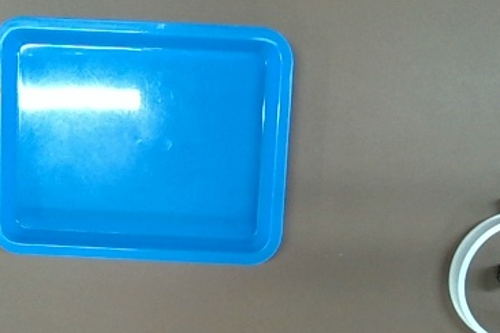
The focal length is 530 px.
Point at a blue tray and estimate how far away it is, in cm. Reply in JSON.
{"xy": [4, 131], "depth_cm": 60.0}
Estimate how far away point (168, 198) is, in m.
0.62
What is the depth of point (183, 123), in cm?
61.1
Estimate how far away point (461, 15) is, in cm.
59.9
